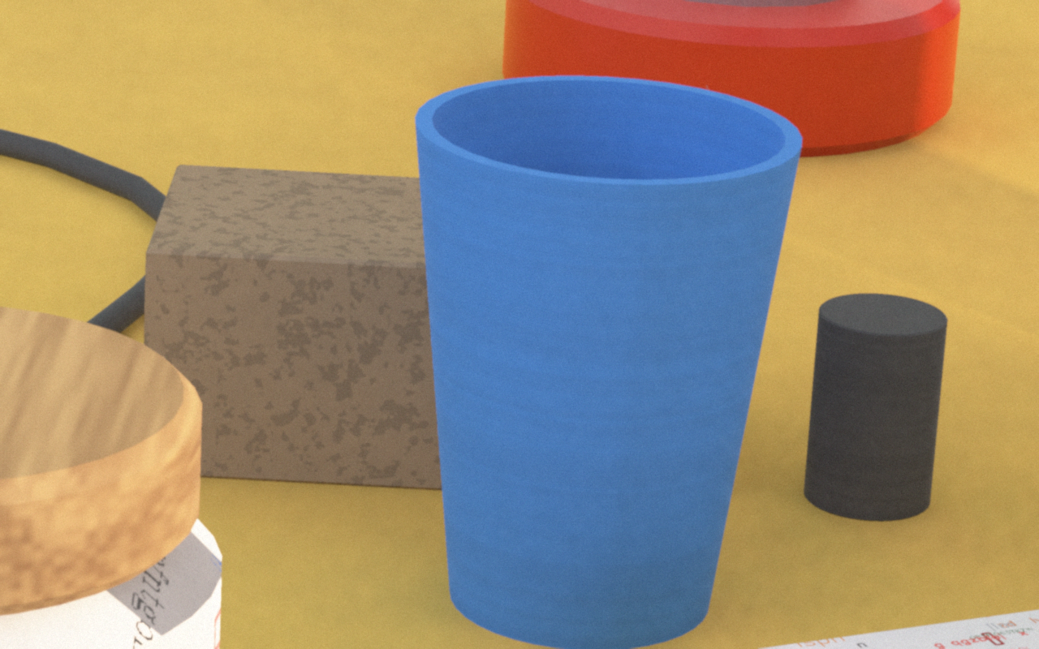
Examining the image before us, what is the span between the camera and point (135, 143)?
0.949 m

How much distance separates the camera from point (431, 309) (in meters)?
0.661

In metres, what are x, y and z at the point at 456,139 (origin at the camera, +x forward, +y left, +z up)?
(0.673, 0.011, 0.034)

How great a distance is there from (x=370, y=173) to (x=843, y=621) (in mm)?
287

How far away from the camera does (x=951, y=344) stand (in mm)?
834

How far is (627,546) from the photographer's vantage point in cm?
65.6

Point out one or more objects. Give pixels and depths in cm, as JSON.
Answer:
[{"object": "cup", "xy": [595, 342], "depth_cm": 63.8}]

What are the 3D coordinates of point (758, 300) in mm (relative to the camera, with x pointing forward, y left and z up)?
(652, -42, 4)

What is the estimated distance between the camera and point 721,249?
63.7 centimetres

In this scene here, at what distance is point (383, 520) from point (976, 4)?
0.473 meters

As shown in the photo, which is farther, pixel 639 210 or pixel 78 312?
pixel 78 312

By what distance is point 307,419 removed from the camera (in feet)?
2.389

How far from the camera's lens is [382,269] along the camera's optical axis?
2.355ft

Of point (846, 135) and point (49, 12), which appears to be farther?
point (49, 12)

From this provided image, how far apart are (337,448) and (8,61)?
321 millimetres

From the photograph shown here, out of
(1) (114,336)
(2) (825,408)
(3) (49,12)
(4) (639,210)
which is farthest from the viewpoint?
(3) (49,12)

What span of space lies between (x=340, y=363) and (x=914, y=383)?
4.41 inches

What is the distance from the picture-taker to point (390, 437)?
72.9 centimetres
